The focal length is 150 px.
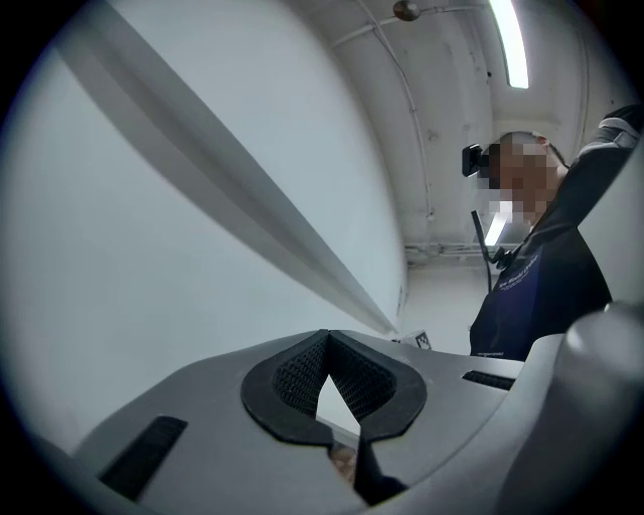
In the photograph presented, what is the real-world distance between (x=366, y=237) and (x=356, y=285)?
370mm

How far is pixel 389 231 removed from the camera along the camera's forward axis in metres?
1.881

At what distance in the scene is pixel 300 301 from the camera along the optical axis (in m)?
0.769

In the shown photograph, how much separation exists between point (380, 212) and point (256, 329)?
4.894ft

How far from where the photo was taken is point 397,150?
5.318ft

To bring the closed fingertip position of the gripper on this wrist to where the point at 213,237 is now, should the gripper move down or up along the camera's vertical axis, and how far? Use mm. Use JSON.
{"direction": "up", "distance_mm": 114}

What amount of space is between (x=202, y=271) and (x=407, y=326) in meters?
3.826

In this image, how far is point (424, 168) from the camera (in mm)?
1686

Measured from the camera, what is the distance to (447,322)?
271.0 centimetres

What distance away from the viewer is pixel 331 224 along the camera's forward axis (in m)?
0.736

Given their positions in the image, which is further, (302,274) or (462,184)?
(462,184)

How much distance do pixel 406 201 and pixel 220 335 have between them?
2.743 meters

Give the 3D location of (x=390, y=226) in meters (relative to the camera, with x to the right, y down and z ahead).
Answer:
(0.856, -0.401, 1.942)

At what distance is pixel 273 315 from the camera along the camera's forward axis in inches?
24.44

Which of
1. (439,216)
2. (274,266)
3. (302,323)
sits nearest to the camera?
(274,266)

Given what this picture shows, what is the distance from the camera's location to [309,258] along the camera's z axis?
0.816 meters

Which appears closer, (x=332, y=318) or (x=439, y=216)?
(x=332, y=318)

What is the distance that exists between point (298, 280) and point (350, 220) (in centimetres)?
47.1

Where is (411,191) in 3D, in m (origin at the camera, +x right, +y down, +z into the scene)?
(1.291, -1.005, 2.075)

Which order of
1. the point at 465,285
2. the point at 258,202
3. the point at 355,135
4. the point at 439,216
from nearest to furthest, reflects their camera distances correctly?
the point at 258,202
the point at 355,135
the point at 439,216
the point at 465,285

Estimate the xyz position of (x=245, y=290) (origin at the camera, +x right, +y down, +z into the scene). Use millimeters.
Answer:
(-305, 125, 518)

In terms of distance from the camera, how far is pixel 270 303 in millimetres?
611

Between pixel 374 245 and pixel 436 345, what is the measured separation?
3.035 meters

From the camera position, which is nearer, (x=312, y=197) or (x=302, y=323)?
(x=312, y=197)

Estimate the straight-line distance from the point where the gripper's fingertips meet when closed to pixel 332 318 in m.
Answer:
1.026

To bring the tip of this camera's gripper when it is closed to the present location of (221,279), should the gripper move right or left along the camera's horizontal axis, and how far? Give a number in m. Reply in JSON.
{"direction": "left", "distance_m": 0.361}

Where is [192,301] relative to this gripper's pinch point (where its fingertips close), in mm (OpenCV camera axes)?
(-418, 83, 256)
